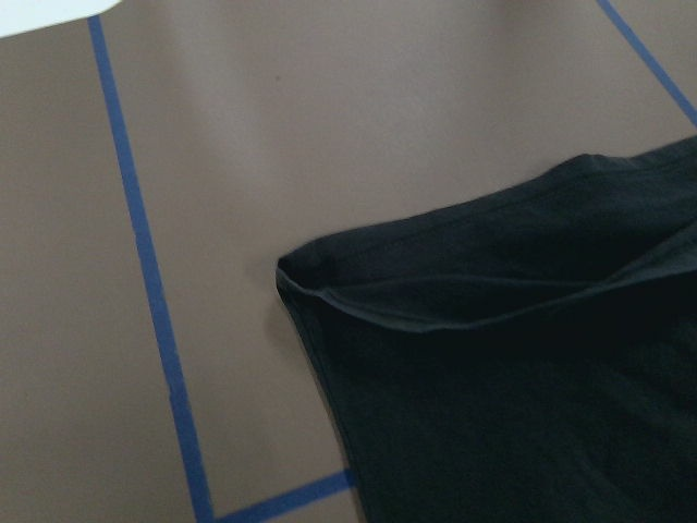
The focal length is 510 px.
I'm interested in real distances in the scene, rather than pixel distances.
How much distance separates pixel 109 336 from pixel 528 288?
0.238m

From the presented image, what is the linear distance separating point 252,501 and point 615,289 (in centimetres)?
23.5

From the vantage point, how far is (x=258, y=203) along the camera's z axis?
31.6 centimetres

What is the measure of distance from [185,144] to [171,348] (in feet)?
0.443

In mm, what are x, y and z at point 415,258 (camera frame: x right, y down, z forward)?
(40, -3, 304)

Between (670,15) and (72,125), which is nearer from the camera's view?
(72,125)

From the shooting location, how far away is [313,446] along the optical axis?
262 millimetres

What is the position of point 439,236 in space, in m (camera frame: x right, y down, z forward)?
(0.056, -0.017, 0.312)

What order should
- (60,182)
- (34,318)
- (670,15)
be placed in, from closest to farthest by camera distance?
(34,318) → (60,182) → (670,15)

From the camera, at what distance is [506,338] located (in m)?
0.285

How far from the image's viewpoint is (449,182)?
33.3cm

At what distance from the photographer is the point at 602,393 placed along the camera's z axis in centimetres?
27.3

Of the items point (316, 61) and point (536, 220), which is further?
point (316, 61)

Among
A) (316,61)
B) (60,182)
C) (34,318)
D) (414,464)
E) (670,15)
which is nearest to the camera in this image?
(414,464)

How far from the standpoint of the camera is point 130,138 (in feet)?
1.075

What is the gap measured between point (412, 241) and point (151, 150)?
0.578ft

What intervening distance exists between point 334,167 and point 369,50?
0.106m

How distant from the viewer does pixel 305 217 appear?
0.315 meters

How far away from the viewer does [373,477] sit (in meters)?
0.255

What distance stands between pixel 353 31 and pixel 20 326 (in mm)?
296

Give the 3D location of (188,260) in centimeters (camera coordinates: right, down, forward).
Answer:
(-9.4, -0.2, 29.8)

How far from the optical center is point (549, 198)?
1.078 feet
